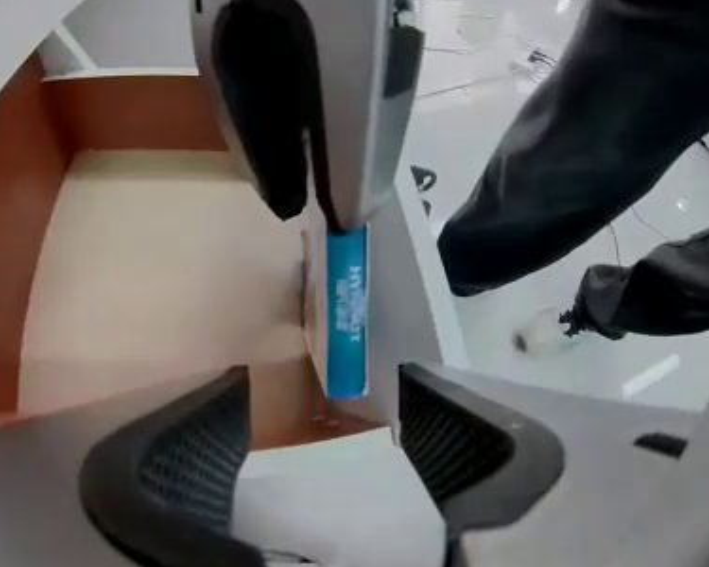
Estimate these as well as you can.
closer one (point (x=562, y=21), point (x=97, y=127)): Point (x=97, y=127)
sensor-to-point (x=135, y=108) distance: 20.1 cm
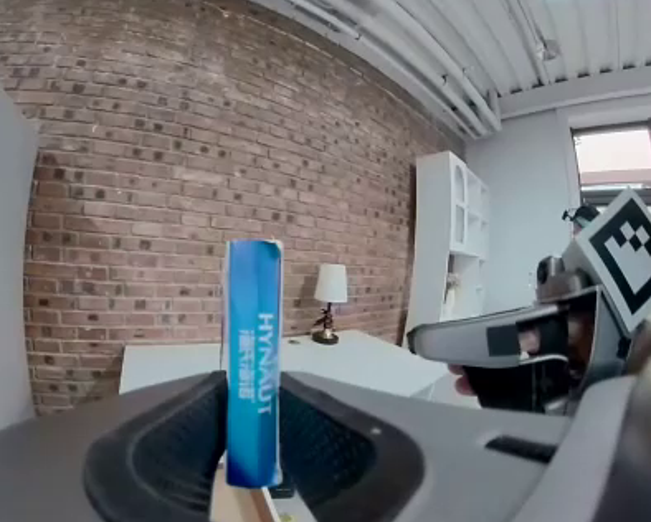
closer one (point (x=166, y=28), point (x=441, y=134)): Point (x=166, y=28)
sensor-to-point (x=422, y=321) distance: 175.3 cm
